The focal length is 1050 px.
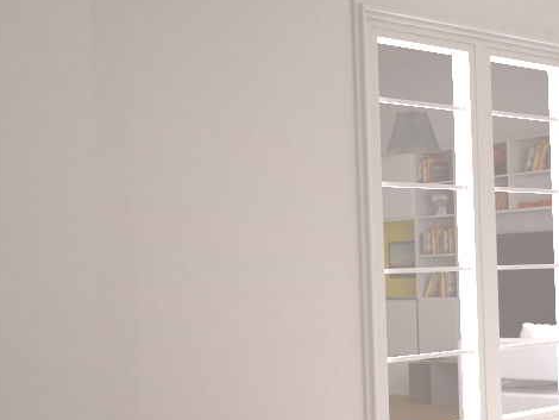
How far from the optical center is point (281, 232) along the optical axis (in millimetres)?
4425

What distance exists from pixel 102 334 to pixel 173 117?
888 millimetres

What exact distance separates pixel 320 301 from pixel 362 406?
0.53 m

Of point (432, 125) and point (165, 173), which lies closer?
point (165, 173)

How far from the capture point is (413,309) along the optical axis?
16.3 ft

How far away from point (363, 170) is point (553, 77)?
5.34ft

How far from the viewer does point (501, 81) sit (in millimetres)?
5482

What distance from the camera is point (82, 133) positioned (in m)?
3.66

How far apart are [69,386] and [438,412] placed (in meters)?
2.11

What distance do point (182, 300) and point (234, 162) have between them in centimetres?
61

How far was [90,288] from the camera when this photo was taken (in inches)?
143

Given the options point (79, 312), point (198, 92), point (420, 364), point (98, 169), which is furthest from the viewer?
point (420, 364)

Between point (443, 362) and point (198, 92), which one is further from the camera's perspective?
point (443, 362)

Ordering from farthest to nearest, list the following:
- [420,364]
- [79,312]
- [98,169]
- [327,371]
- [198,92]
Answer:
[420,364]
[327,371]
[198,92]
[98,169]
[79,312]

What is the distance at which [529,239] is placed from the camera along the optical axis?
5.55 m

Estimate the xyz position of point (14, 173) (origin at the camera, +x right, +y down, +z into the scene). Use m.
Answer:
(-0.87, -0.12, 3.50)

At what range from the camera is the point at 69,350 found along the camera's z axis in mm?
3573

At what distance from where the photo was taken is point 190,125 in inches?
164

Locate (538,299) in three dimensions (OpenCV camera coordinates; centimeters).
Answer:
(138, 48, 557)

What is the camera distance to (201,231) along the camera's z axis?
417cm

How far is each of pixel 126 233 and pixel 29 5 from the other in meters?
0.90

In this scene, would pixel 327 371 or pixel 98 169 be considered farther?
pixel 327 371

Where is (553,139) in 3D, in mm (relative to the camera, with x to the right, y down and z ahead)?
(1494, -381, 5734)
